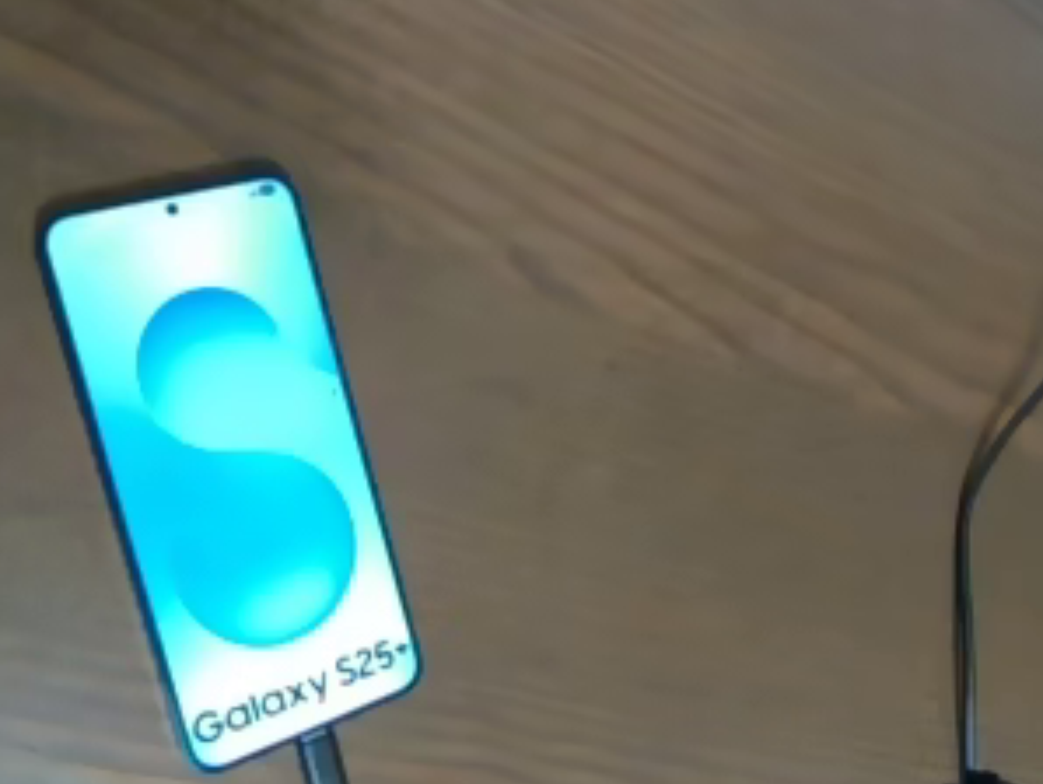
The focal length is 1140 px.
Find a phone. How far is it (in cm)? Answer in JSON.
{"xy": [176, 253], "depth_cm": 30.8}
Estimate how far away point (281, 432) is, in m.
0.320
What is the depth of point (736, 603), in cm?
41.1
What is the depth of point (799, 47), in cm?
43.5
